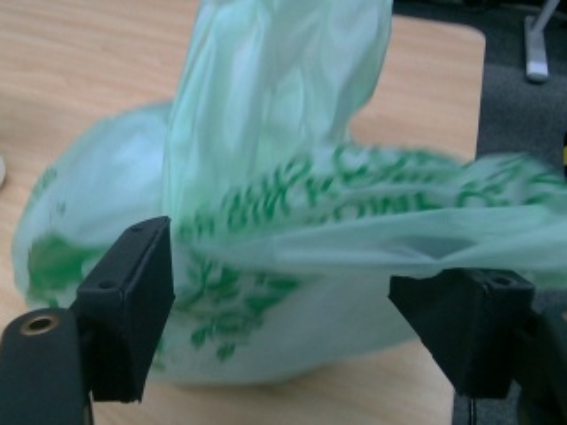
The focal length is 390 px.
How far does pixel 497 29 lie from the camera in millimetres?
1825

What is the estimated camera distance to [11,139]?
29.9 centimetres

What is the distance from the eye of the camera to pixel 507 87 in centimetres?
153.9

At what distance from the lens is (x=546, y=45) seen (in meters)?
1.738

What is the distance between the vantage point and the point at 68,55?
0.381 meters

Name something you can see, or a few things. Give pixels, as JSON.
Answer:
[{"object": "bag", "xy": [271, 220]}]

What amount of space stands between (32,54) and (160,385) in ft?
1.241

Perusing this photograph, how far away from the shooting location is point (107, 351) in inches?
2.55

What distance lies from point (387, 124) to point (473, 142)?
6.8cm

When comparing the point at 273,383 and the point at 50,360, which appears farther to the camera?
the point at 273,383

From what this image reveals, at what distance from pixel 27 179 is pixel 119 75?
14.5 centimetres

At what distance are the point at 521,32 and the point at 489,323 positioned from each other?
7.120 ft

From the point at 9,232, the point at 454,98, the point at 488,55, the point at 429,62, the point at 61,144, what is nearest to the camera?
the point at 9,232

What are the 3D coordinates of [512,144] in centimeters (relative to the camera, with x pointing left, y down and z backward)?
(-75.2, -22.6, -134.1)

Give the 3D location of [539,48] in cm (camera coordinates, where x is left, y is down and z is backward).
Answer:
(-102.9, -66.4, -165.2)

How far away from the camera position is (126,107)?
1.088 feet

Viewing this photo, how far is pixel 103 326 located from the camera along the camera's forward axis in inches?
2.51

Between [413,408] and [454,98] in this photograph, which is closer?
[413,408]
